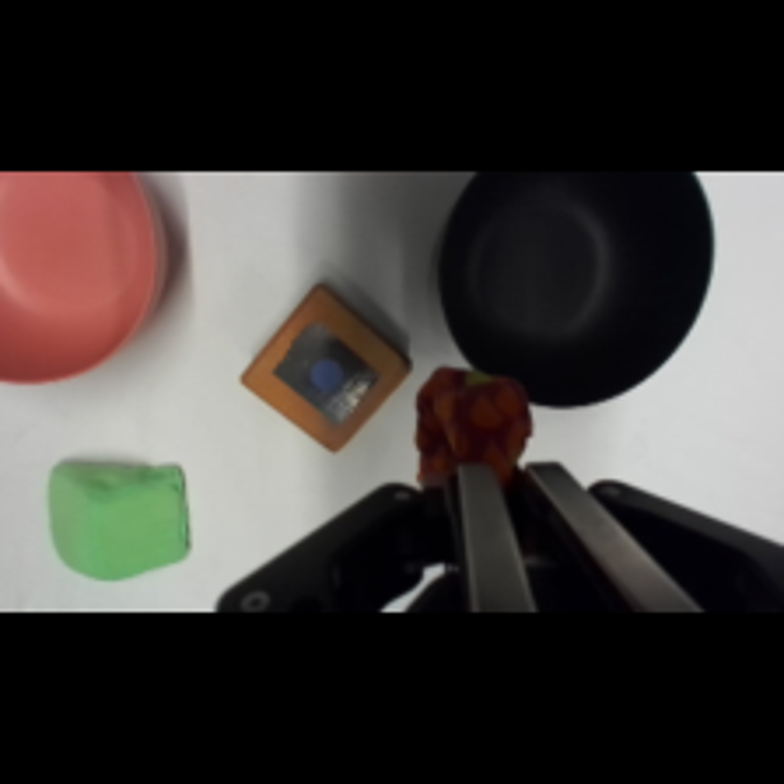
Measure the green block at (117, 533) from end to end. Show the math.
True span ~ 9.0 cm
Edge pixels: (117, 463), (117, 579)
Span in pixels = 579 - 463 = 116 px
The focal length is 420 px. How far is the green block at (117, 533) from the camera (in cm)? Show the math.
Depth = focal length * true span / span in pixels = 420 * 9.0 / 116 = 32.6 cm
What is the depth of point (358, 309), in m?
0.323
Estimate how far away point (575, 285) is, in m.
0.325
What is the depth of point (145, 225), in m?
0.298
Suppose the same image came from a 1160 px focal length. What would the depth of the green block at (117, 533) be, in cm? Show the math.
Depth = focal length * true span / span in pixels = 1160 * 9.0 / 116 = 90.0 cm
